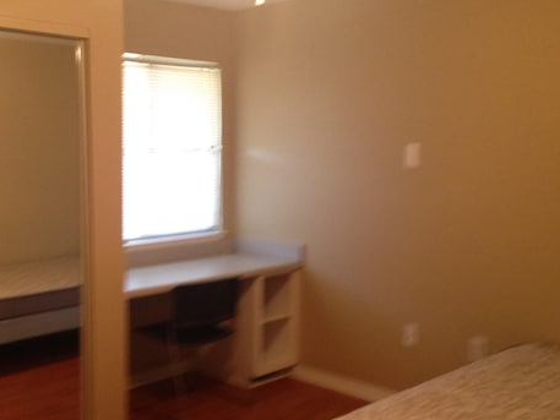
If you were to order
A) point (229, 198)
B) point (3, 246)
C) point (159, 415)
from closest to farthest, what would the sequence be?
point (3, 246)
point (159, 415)
point (229, 198)

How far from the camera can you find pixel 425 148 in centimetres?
370

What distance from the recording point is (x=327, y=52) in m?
4.08

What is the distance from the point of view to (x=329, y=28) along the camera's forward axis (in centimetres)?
407

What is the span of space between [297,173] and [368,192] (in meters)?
0.56

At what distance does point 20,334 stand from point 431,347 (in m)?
2.21

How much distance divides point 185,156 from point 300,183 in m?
0.77

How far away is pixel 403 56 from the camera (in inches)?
148

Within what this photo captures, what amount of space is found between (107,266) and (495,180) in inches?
79.1

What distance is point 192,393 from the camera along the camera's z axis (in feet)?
13.3

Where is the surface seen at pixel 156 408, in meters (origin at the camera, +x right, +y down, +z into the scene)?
(-0.72, 1.16, 3.80)

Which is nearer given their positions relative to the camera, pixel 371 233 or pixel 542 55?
pixel 542 55

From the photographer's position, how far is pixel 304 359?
14.4 ft

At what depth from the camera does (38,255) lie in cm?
310

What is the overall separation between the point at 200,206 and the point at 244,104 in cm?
76

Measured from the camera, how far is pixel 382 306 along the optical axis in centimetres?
393

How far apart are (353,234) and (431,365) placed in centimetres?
88

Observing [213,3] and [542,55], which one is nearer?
[542,55]

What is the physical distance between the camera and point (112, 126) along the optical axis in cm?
319

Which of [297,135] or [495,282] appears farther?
[297,135]

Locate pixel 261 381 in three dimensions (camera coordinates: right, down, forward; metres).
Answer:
(-0.12, 1.11, 4.25)

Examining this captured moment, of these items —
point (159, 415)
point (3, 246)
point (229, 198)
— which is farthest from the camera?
point (229, 198)

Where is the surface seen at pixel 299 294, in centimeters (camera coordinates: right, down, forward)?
(13, 56, 434)
